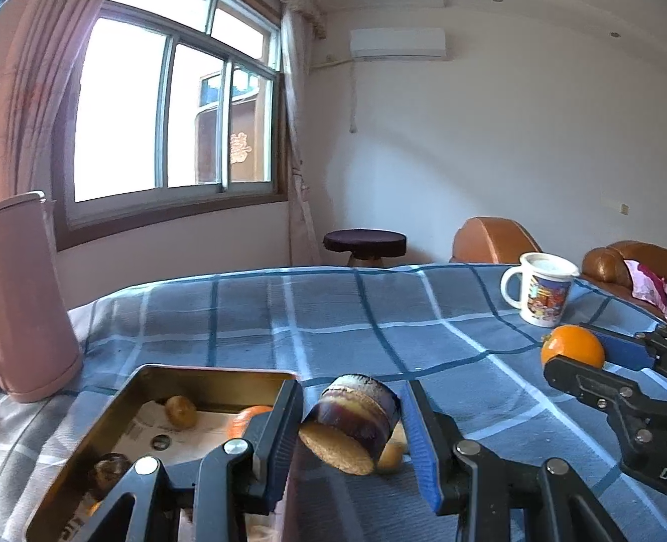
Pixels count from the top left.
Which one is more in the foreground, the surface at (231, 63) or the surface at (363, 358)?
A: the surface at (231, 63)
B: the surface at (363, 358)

B

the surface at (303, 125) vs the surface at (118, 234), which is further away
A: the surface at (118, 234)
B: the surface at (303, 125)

B

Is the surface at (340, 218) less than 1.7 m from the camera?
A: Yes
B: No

B

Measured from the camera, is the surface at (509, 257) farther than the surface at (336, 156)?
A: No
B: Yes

A

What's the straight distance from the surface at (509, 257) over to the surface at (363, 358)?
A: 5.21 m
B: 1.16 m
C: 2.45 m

B

